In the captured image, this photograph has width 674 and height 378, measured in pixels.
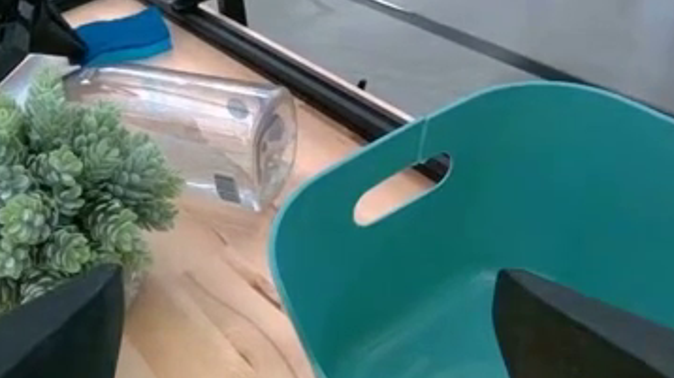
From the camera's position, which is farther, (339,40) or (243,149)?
(339,40)

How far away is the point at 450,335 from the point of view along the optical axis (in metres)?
0.346

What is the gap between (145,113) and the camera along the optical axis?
39.6 centimetres

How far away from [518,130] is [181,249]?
22.0cm

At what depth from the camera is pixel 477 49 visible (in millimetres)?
2269

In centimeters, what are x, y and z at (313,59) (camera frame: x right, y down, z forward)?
(-9.3, -47.5, 225.5)

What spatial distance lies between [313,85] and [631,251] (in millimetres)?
276

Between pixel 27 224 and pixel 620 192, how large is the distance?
27.8cm

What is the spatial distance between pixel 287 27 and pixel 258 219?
7.051 feet

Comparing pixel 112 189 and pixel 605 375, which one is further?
pixel 112 189

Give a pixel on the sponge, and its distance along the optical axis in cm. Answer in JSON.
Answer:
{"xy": [128, 34], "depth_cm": 60.2}

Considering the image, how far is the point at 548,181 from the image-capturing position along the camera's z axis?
0.335 m

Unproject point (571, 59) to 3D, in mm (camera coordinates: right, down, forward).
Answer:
(781, -440, 2192)

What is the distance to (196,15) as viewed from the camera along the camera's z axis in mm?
621

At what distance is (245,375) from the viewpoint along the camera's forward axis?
13.04 inches

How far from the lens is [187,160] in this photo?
392mm

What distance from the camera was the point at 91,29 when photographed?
0.606m

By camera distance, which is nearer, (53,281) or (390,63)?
(53,281)
